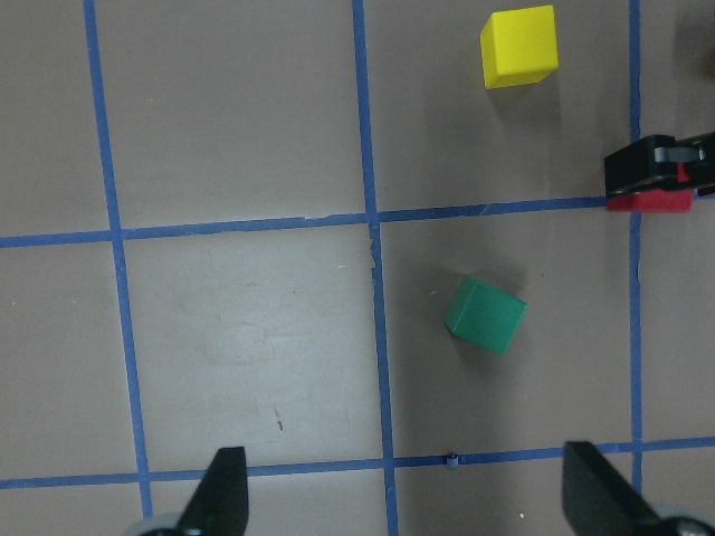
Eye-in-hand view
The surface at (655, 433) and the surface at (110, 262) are 54 centimetres apart.
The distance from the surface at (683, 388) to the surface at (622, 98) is 28 centimetres.
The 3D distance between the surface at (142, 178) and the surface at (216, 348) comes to 17 centimetres.
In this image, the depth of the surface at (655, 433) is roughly 51 centimetres.
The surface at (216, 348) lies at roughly 49 centimetres from the camera.
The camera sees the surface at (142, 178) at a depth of 47 centimetres.
